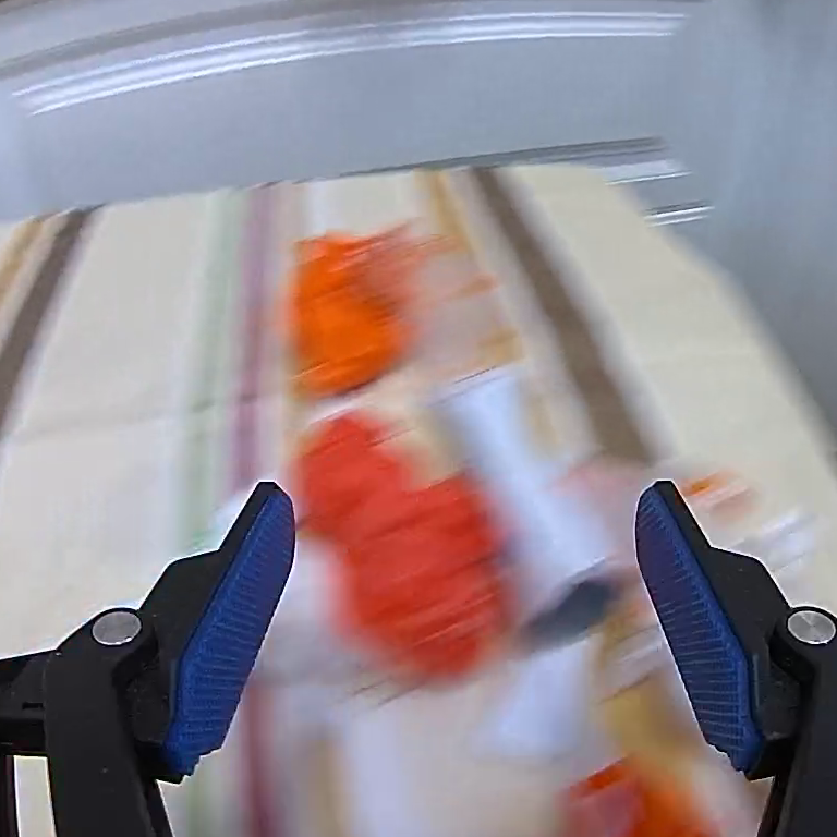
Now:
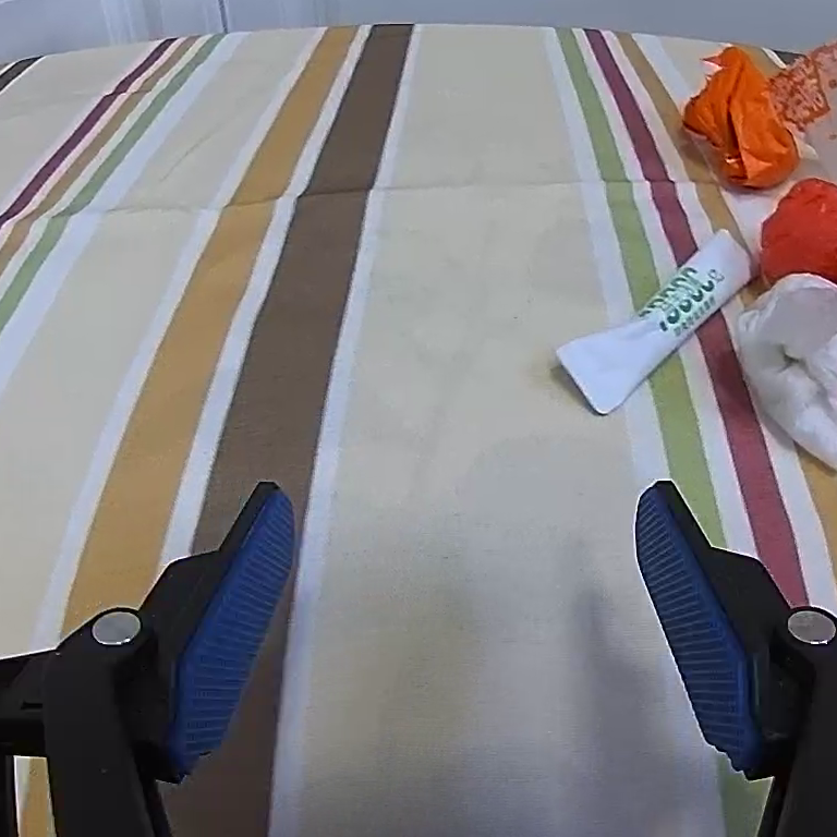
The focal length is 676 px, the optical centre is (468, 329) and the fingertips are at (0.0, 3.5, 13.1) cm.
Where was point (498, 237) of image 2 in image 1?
[84, 495]
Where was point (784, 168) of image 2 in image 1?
[373, 366]
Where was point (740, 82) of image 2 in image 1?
[314, 279]
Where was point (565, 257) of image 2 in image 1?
[130, 518]
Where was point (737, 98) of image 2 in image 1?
[310, 299]
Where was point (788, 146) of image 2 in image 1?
[377, 340]
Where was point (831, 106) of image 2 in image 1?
[414, 288]
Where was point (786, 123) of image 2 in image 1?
[371, 314]
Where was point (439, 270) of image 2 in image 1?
[29, 535]
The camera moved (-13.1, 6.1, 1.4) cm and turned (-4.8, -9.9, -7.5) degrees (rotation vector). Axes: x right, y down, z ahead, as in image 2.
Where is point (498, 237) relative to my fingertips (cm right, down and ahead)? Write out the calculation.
Same point in image 1: (84, 495)
Lens distortion: too large to triangulate
Depth by eye: about 25.1 cm
Right of the camera = (x - centre x) * depth / focal length = (498 - 468) * 25.1 / 676 = 1.1 cm
Down from the camera = (y - centre y) * depth / focal length = (237 - 329) * 25.1 / 676 = -3.4 cm
Offset = (right, down, depth) - fingertips = (1.1, -3.4, 25.1) - (0.0, 3.5, 13.1) = (1.1, -6.9, 12.0) cm
Would the fingertips close on that exact spot? no
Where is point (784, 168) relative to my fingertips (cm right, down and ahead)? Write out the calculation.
Same point in image 1: (373, 366)
Lens distortion: too large to triangulate
Depth by eye: about 26.6 cm
Right of the camera: about 13.8 cm
Down from the camera: about -7.0 cm
Offset = (right, down, depth) - fingertips = (13.8, -7.0, 26.6) - (0.0, 3.5, 13.1) = (13.8, -10.5, 13.5) cm
Would the fingertips close on that exact spot? no
